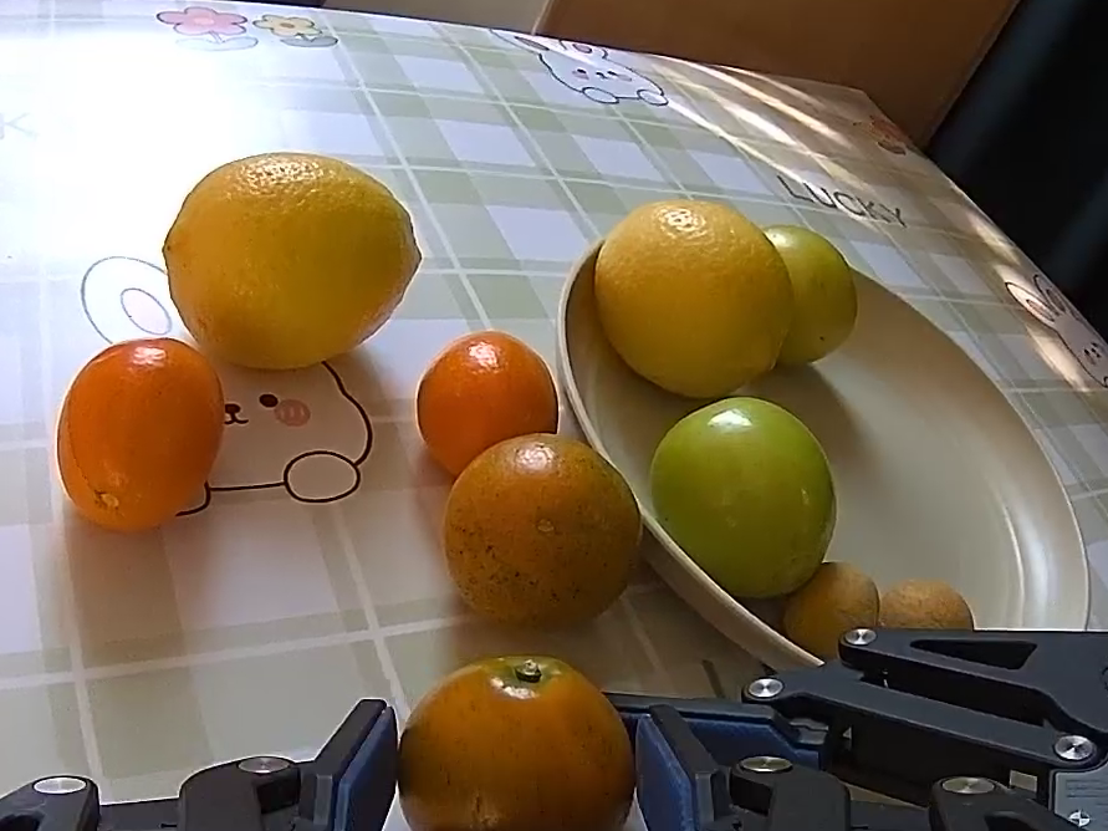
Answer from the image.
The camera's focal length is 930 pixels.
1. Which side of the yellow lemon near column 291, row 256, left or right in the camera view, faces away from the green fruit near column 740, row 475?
left
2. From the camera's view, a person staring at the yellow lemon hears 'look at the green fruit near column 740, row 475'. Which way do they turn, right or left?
right
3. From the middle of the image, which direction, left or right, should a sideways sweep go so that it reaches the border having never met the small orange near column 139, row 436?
right
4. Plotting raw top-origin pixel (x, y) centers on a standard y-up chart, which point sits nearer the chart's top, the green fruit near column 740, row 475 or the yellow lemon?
the green fruit
